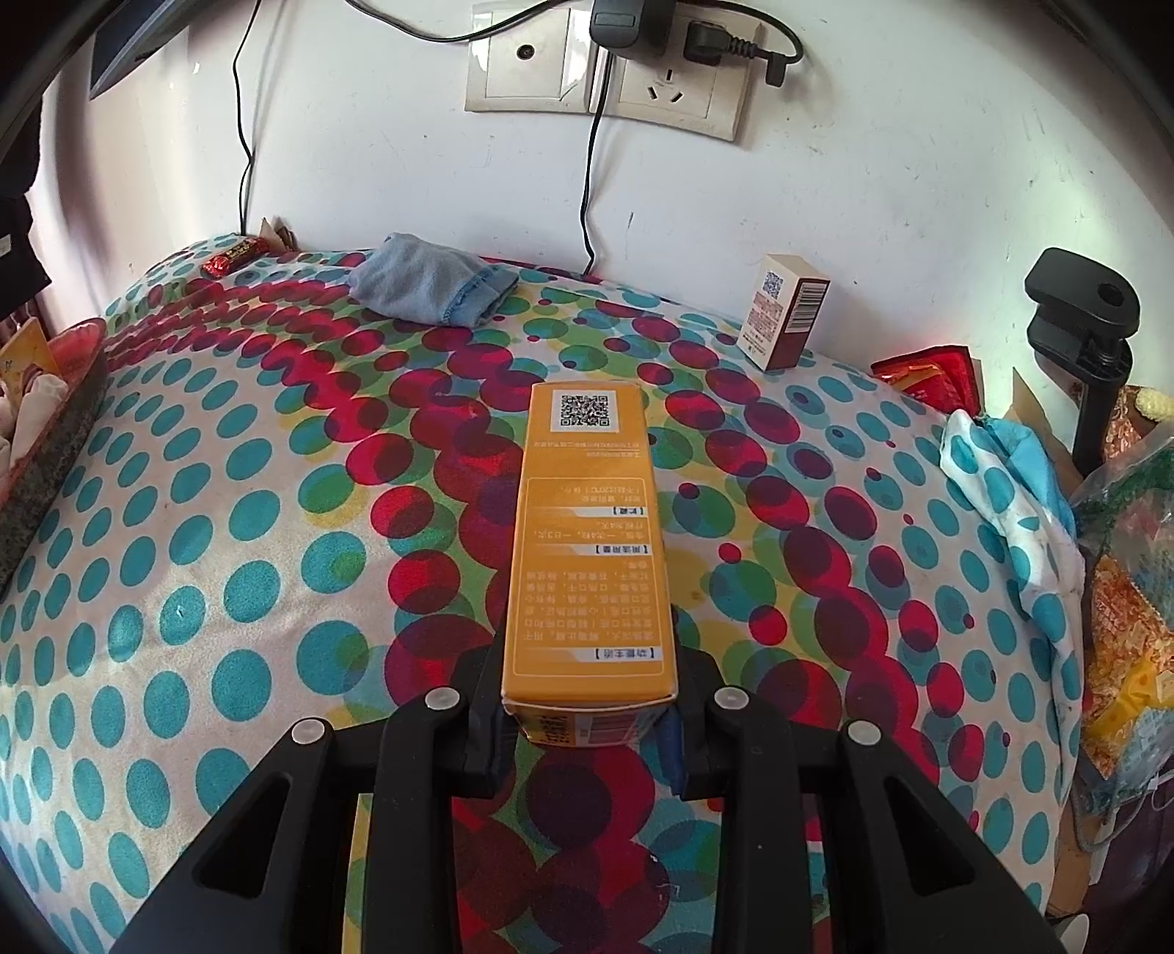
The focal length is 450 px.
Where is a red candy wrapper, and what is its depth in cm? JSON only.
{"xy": [246, 249], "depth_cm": 29.2}
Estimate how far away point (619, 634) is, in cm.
7.8
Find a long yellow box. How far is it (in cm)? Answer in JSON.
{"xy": [588, 674], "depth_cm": 7.4}
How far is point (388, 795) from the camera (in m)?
0.051
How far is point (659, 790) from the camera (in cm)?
10.1
